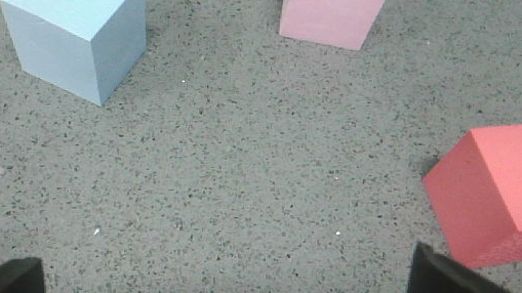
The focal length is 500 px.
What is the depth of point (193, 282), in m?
0.278
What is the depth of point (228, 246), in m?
0.291
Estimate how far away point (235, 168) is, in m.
0.317
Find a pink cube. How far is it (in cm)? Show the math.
Location: (489, 189)
Opposite edges: (485, 127), (498, 264)
Apparent span = sqrt((498 - 485)**2 + (264 - 127)**2) = 138 px
Actual span ~ 8.1 cm
Distance = focal length * actual span / apparent span = 500 * 8.1 / 138 = 29.3 cm
